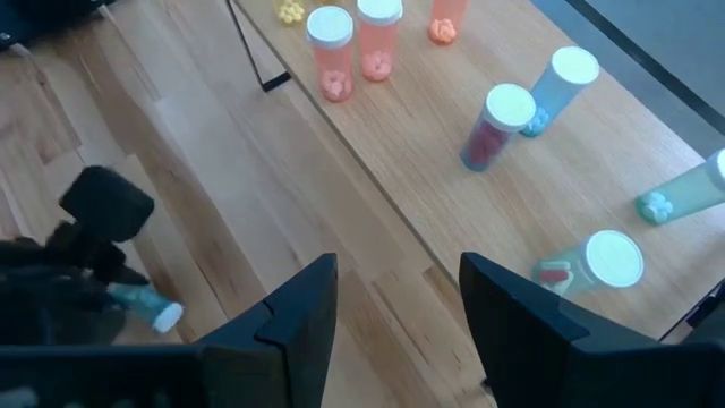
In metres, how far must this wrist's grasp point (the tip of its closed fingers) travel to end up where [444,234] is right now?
0.128

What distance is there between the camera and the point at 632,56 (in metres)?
1.546

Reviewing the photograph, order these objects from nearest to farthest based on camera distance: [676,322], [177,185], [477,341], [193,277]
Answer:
[477,341] < [676,322] < [193,277] < [177,185]

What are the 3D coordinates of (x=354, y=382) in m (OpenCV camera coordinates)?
(-0.015, 0.164, 0.336)

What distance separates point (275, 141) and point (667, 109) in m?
1.705

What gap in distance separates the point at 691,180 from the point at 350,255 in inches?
10.71

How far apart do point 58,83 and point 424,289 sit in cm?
48.9

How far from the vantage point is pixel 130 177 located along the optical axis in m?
0.395

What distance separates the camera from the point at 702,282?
22.5cm

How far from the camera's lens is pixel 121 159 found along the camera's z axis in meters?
0.402

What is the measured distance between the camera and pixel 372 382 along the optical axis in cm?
33.7

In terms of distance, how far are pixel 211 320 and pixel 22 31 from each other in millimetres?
419

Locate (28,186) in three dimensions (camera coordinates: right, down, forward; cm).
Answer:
(-36.6, -1.9, 38.9)

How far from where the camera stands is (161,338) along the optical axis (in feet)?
1.124

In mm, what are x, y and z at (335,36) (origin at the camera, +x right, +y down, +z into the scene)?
(-19, -94, 206)

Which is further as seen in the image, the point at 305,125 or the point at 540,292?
the point at 305,125

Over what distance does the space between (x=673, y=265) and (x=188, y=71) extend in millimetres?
505

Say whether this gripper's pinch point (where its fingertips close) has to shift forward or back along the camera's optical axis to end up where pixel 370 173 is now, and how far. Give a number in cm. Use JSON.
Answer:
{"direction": "forward", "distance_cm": 14.0}

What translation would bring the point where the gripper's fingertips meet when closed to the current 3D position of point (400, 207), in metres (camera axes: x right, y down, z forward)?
(0.009, -0.016, 0.128)

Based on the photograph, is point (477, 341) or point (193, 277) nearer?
point (477, 341)

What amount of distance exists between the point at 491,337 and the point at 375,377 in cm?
28.5

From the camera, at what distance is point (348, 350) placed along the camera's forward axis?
34.5cm

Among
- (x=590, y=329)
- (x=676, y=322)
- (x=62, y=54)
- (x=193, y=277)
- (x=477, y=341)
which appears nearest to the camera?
(x=590, y=329)

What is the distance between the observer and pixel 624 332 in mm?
62

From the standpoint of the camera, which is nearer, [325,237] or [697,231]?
[697,231]

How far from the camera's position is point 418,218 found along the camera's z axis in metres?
0.235

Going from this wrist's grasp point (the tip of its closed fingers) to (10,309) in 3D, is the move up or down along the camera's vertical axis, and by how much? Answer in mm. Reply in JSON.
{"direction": "down", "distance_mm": 35}
